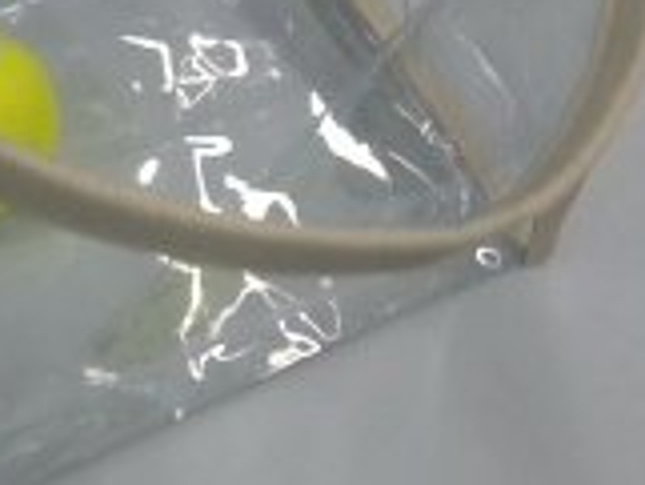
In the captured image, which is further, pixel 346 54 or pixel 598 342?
pixel 346 54

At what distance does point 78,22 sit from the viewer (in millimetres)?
352

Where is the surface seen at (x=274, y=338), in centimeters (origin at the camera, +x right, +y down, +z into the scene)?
(-1.8, 3.4, 31.2)

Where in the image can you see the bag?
(218, 238)

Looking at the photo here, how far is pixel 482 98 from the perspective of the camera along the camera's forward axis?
359 millimetres

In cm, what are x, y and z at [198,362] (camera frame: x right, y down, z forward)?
(-4.4, 4.3, 30.4)

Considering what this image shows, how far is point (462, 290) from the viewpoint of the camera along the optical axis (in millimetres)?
328

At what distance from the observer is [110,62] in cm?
34.6

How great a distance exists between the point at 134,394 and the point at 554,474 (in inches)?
5.76

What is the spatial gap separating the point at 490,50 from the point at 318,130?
0.076 meters

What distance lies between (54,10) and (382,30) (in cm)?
13.6

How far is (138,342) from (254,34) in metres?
0.137

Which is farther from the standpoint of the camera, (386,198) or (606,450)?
(386,198)

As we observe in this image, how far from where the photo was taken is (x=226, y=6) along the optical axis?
14.21 inches

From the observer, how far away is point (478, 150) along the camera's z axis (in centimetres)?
35.0

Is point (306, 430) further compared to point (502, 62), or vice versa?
point (502, 62)

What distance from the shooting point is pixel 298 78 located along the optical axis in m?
0.352

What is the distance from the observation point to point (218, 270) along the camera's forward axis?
319mm
